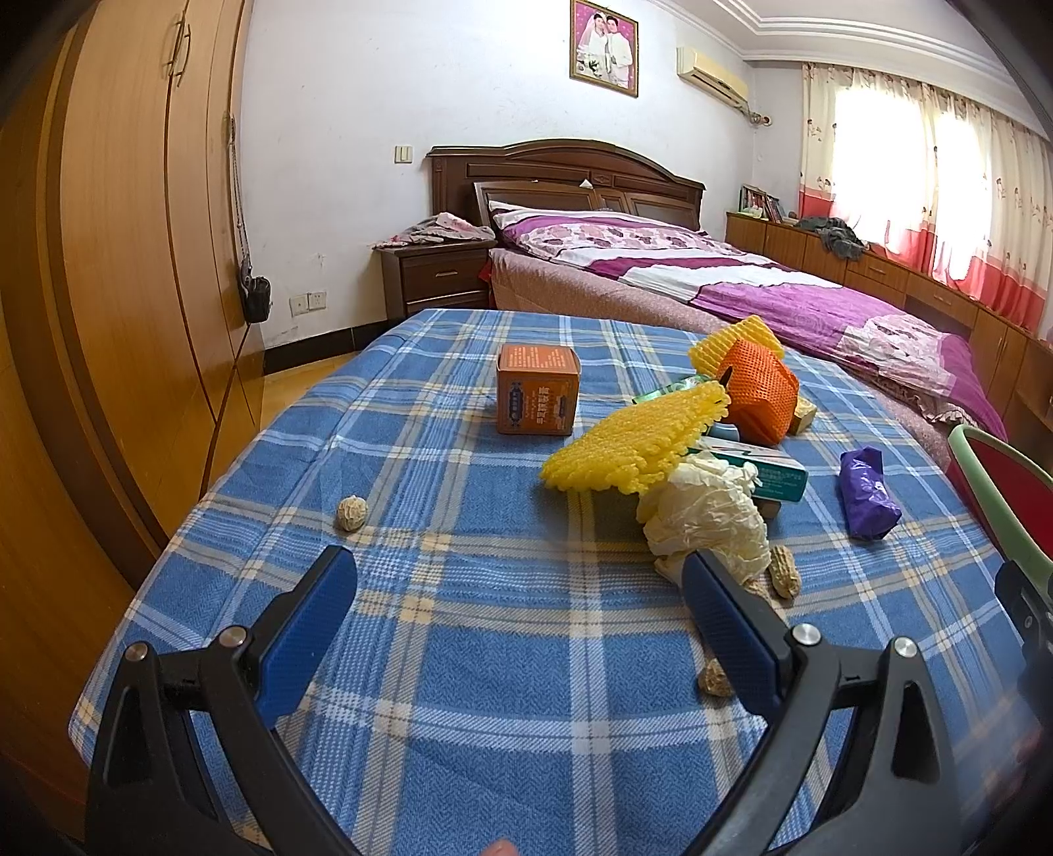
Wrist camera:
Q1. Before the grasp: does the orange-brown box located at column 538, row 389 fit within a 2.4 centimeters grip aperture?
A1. No

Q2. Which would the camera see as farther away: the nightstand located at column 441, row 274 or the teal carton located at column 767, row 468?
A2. nightstand

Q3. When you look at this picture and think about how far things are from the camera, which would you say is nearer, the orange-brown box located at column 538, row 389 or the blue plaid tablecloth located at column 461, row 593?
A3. blue plaid tablecloth

